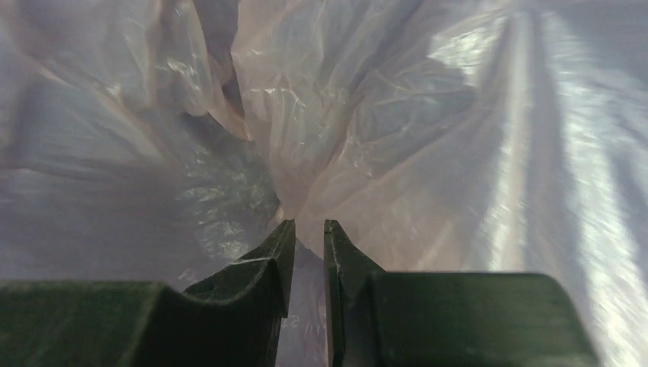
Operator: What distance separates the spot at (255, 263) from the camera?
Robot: 9.2 cm
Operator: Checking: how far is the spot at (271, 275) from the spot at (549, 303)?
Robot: 7.7 cm
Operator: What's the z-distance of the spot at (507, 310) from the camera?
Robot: 3.2 cm
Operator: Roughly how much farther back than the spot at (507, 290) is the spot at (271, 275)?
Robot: 6.4 cm
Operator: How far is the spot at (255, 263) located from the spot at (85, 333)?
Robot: 6.2 cm
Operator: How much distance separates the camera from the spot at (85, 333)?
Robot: 3.0 cm
